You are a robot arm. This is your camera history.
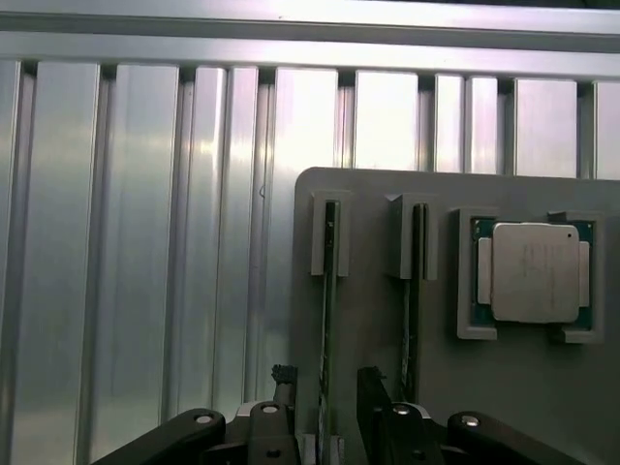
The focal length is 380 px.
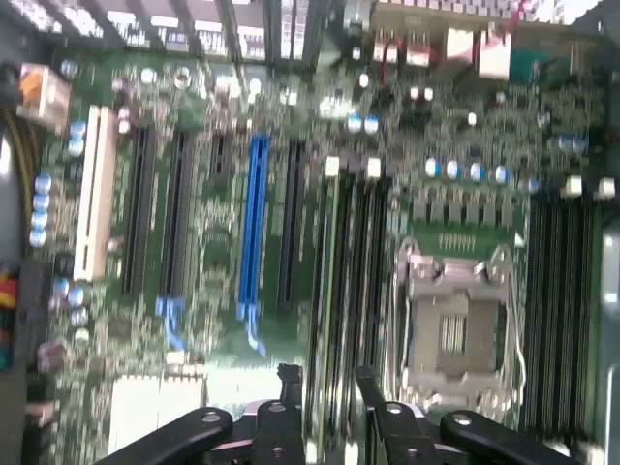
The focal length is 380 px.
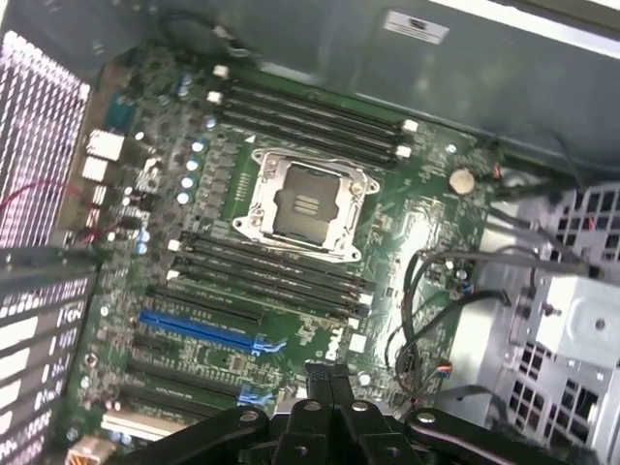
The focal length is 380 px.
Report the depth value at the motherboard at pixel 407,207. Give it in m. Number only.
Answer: 0.305
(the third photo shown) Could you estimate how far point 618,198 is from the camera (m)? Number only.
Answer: 0.266
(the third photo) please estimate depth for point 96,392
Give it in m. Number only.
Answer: 0.298
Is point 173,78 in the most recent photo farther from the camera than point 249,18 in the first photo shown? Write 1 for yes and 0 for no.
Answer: 1
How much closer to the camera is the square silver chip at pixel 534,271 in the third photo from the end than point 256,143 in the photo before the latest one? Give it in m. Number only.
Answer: 0.043
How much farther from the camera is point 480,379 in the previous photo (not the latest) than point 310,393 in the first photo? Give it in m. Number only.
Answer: 0.041
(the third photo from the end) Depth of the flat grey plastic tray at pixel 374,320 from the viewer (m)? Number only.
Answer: 0.174
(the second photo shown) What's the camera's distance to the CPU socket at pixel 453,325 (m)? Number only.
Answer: 0.216
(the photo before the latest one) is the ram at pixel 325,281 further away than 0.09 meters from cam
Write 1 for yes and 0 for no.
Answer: 1
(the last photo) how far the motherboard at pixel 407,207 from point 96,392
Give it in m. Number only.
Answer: 0.286
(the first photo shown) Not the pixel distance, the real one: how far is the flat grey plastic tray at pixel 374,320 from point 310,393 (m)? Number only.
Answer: 0.044
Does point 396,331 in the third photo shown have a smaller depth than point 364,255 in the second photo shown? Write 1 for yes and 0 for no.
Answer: 0
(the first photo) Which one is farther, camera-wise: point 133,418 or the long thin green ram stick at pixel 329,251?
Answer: point 133,418
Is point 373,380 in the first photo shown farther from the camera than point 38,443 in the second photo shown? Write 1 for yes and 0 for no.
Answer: 0
